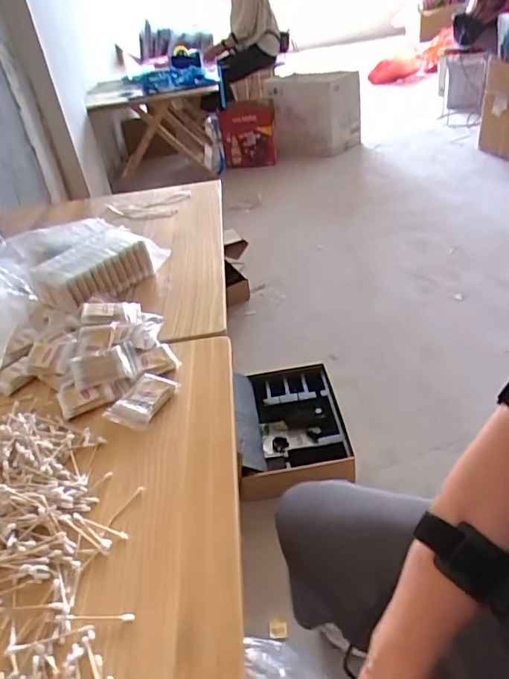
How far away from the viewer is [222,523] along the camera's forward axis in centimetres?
56.4

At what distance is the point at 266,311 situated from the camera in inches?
71.76

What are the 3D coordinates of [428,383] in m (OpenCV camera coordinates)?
(0.501, 0.126, 1.491)

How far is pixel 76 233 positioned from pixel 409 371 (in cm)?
99.6

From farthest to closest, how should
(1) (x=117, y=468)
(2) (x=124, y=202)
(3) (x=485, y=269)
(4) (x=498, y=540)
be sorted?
(3) (x=485, y=269) > (2) (x=124, y=202) > (1) (x=117, y=468) > (4) (x=498, y=540)

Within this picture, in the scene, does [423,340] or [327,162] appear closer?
[423,340]

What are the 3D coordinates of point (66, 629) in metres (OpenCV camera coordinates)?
(-0.174, 0.268, 0.479)

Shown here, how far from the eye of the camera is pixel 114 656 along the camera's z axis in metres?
0.456

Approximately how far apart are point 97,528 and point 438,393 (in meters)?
1.129

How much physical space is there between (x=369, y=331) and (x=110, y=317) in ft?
3.301

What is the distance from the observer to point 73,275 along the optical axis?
93.5 centimetres

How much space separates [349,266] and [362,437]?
0.836 meters

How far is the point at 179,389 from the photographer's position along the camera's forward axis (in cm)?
74.2

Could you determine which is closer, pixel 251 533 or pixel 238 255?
pixel 251 533

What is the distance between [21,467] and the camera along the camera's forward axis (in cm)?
63.2

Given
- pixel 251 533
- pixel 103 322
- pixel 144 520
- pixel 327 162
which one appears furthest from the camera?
pixel 327 162

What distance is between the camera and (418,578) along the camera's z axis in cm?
35.5

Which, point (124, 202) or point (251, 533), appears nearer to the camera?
point (251, 533)

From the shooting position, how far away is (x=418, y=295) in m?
1.732

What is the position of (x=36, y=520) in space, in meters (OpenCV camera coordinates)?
(-0.242, 0.200, 0.573)

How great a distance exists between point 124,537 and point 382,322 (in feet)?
4.217

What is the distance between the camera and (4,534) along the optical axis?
556 millimetres

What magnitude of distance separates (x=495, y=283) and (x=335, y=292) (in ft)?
1.790
